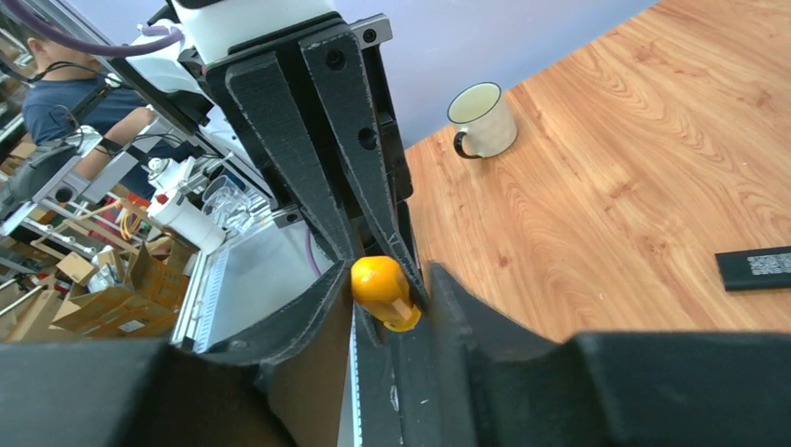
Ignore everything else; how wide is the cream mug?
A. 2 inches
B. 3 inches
B
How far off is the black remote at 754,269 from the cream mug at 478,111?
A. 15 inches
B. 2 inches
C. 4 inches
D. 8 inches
A
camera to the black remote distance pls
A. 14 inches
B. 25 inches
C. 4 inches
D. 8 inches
A
